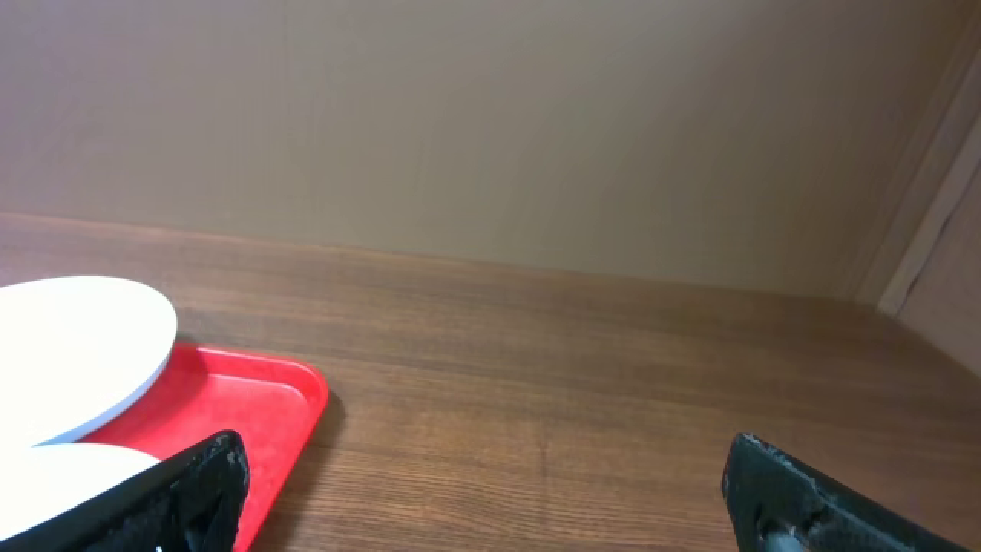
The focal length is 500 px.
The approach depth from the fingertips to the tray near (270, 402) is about 21.3 centimeters.
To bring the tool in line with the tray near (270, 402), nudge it left.
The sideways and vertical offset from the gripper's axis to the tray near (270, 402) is 15.7 centimeters left and 16.1 centimeters down.
